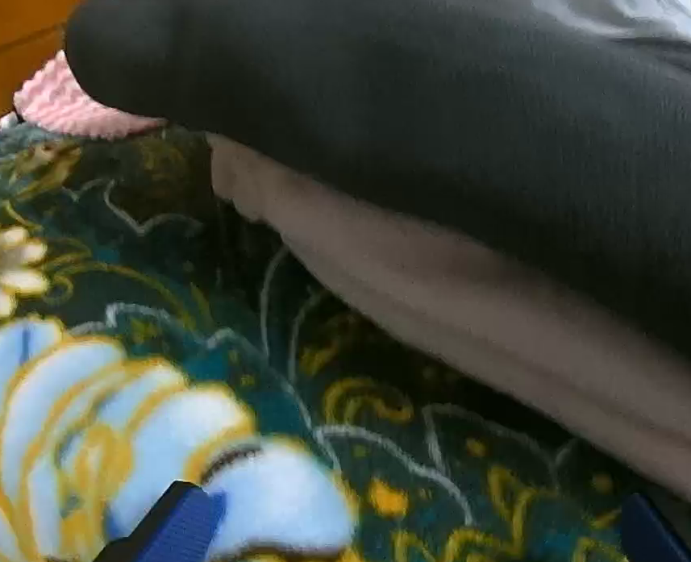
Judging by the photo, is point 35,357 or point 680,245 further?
point 35,357

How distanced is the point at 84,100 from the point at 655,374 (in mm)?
371

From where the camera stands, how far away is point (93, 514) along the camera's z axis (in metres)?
0.11

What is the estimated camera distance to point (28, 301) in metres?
0.17

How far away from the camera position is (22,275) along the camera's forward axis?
0.590 feet

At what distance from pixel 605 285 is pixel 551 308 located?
2.0 centimetres

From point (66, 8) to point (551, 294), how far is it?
0.41 meters

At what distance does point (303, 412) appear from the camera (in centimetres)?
14.8

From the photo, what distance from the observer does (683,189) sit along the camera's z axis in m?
0.09

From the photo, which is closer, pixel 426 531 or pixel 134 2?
pixel 426 531

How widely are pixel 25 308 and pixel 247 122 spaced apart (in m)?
0.11

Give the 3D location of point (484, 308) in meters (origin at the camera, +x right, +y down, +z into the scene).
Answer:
(0.037, 0.007, 0.130)

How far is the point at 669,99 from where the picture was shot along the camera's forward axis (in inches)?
3.64

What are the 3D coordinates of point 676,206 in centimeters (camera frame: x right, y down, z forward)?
(7.0, -1.8, 8.8)

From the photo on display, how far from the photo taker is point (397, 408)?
0.15 meters

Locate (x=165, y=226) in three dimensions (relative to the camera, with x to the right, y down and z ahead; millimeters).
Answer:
(-80, -25, 210)

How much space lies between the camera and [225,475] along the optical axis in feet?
0.42

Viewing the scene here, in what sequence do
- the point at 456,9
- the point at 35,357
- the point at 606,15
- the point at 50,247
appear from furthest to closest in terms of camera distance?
the point at 606,15 → the point at 50,247 → the point at 35,357 → the point at 456,9

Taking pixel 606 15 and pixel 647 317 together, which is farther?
pixel 606 15

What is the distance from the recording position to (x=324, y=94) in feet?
0.42

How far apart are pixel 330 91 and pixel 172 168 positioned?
0.15 meters

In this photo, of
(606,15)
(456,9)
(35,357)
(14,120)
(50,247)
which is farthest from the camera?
(606,15)

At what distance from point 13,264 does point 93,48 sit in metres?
0.10
